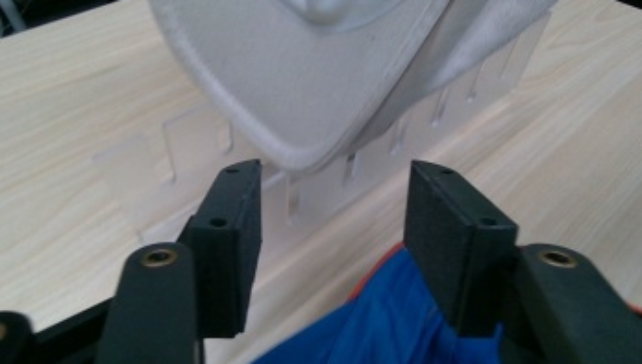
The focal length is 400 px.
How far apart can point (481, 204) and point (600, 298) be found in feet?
0.098

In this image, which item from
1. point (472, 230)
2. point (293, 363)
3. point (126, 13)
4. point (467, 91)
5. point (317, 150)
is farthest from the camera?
point (126, 13)

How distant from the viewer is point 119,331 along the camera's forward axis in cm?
5.6

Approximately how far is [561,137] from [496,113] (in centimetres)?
4.9

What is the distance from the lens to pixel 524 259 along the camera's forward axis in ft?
0.245

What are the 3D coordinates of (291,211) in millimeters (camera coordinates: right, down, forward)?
(-15, 15, 201)

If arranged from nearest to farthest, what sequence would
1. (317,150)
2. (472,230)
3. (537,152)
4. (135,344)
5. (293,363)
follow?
(135,344), (472,230), (293,363), (317,150), (537,152)

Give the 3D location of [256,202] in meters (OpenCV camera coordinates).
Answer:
(-0.017, 0.005, 0.106)

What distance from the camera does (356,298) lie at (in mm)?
164

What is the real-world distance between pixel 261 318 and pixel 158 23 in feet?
0.501

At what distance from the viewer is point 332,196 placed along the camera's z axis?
225mm

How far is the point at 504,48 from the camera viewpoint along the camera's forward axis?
10.73 inches

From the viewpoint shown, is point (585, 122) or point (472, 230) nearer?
point (472, 230)

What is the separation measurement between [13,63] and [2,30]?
178.5 cm

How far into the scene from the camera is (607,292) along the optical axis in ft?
0.213

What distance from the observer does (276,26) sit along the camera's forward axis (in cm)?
17.4

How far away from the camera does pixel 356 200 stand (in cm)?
25.2

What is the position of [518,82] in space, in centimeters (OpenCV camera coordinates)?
(16.1, -8.1, 33.3)

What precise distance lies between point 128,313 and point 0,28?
2.206 m

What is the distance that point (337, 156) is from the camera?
17.0 cm

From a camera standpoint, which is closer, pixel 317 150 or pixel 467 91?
pixel 317 150

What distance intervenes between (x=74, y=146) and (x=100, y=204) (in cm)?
6.2
